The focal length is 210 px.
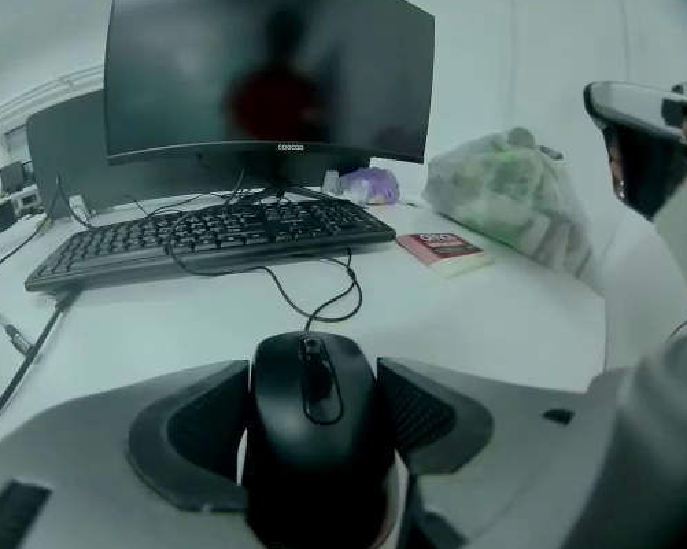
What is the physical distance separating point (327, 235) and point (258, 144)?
21.4 centimetres

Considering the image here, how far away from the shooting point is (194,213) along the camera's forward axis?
21.5 centimetres

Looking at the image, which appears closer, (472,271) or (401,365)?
(401,365)

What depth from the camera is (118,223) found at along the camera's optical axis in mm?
173

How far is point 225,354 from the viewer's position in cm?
11.5

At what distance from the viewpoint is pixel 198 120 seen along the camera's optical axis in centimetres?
21.2

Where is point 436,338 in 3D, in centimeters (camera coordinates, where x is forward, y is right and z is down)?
(15.8, 7.4, 5.0)

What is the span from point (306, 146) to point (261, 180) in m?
0.154

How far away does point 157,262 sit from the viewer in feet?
0.453

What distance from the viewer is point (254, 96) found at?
0.760 feet

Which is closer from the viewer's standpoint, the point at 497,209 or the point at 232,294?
the point at 232,294

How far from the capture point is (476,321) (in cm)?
17.9

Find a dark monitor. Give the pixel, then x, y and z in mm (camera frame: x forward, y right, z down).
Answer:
(266,69), at (215, -107, -316)

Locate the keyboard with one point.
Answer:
[211, 239]

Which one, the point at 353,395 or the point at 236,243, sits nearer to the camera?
the point at 353,395

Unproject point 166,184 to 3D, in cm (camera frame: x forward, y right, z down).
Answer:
(30.5, -35.8, -18.1)

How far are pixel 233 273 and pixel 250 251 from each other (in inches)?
1.12

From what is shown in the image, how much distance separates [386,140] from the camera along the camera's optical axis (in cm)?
36.9

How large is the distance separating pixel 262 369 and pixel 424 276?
19.3cm
